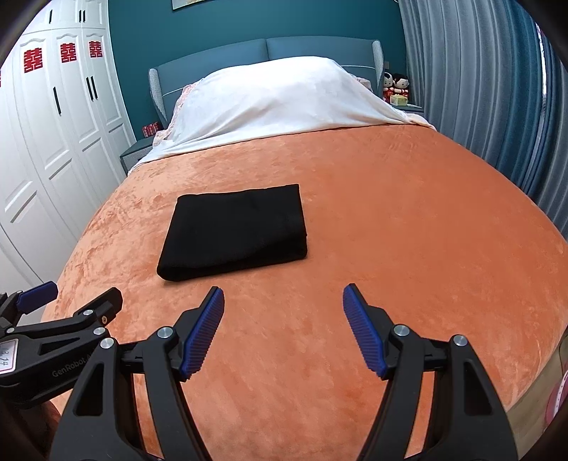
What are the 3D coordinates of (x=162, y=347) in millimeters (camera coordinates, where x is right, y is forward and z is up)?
(-49, 69, -48)

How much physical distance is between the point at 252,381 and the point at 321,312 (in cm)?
14.3

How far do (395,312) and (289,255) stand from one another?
20.8cm

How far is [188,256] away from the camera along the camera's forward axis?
1.259 ft

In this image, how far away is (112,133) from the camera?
4.384 ft

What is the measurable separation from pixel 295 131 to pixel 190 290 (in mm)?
845

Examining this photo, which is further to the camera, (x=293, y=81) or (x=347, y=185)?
(x=293, y=81)

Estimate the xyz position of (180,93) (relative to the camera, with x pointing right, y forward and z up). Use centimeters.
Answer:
(-80.6, 132.8, 108.1)

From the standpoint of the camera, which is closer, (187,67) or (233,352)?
(233,352)

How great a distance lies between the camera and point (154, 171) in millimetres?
860

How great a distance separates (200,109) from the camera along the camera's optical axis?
1.01 metres

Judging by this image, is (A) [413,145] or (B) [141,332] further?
(A) [413,145]

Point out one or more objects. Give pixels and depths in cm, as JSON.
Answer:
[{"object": "pants", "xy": [235, 228], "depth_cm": 41.3}, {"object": "bedspread", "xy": [408, 231], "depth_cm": 40.4}]

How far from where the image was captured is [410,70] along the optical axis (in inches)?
55.31

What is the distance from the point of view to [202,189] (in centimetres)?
64.4

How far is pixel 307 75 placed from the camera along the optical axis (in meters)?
0.89

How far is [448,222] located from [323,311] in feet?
1.21

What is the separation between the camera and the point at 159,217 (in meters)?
0.56
